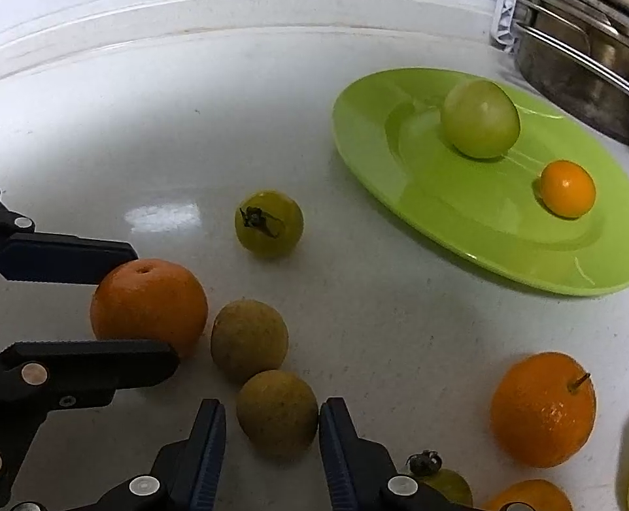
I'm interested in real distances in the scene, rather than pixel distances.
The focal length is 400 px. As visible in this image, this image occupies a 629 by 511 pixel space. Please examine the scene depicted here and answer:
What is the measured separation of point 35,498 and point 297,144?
22.7 centimetres

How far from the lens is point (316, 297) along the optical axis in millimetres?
166

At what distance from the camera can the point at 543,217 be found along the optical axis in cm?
20.6

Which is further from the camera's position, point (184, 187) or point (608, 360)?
point (184, 187)

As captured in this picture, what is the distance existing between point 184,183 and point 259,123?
7.4cm

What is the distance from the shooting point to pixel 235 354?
0.126 m

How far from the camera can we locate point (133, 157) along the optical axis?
0.229 metres

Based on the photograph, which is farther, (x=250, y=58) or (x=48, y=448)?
(x=250, y=58)

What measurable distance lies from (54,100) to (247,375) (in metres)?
0.332

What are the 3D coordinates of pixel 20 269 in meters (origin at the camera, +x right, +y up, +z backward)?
(-0.104, -0.002, -0.116)

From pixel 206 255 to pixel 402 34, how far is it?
1.265 feet

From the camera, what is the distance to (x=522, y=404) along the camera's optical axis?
0.112 metres

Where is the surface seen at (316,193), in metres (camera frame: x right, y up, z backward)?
(0.001, 0.033, -0.210)

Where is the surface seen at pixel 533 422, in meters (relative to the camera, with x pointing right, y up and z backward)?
(0.071, -0.050, -0.107)

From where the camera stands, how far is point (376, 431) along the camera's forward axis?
130mm

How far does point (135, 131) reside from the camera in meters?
0.251

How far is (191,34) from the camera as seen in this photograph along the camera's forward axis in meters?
0.392

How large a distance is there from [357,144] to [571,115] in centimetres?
27.6

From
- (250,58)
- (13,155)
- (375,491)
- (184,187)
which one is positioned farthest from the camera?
(250,58)

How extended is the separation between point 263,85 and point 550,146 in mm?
226

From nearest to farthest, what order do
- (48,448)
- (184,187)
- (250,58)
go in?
1. (48,448)
2. (184,187)
3. (250,58)

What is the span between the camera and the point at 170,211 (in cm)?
19.7

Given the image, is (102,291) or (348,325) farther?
(348,325)
